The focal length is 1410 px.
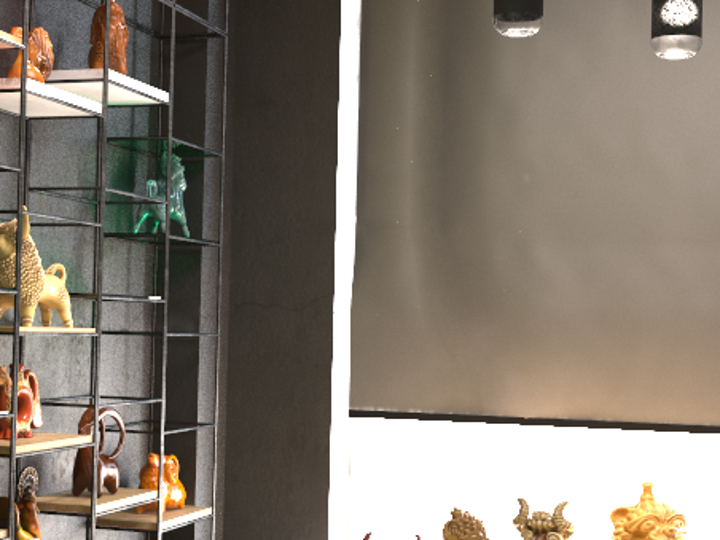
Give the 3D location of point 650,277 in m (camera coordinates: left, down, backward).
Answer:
(-1.05, 0.03, -5.15)

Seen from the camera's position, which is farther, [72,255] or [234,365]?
[234,365]

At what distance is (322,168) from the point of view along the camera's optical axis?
5.51m

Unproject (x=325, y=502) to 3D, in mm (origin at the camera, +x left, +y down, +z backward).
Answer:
(134, 901, -5444)

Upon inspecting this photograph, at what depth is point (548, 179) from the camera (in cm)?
526

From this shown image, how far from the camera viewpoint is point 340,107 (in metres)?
5.51

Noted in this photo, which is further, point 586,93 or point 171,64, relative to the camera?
point 586,93

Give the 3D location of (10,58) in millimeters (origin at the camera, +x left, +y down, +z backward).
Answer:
(1075, -651, -4293)

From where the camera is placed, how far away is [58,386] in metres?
4.61

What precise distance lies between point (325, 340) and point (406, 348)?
0.33 meters

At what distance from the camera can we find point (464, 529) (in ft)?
15.2

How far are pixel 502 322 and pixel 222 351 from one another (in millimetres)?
1111

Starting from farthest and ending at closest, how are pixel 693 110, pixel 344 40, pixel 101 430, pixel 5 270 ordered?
pixel 344 40 > pixel 693 110 > pixel 101 430 > pixel 5 270

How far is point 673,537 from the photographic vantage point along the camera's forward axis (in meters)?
4.41

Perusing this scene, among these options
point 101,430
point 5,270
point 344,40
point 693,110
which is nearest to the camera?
point 5,270

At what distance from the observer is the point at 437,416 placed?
5.34 meters

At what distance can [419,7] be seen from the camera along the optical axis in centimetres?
543

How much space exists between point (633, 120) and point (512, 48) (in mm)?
523

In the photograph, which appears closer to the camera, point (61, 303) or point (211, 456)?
point (61, 303)

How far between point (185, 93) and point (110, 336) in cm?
101

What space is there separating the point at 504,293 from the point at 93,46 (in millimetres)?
1769

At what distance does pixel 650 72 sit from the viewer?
5186mm

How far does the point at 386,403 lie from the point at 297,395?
1.18ft
